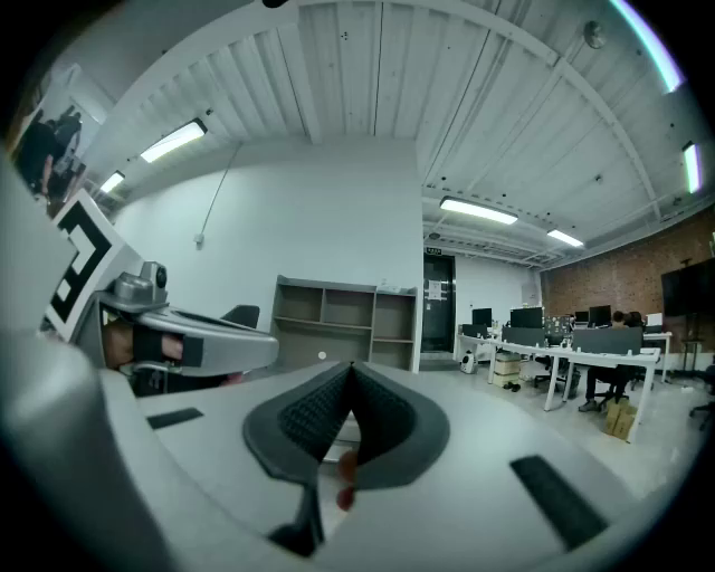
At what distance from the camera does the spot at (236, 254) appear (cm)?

117.3 cm

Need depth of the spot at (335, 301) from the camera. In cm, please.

110.4 cm

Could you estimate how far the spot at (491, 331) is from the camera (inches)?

100.0 in

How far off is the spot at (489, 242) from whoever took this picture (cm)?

323.4 cm

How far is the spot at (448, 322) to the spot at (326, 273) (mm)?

3620 mm

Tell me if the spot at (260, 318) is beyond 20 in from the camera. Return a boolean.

true

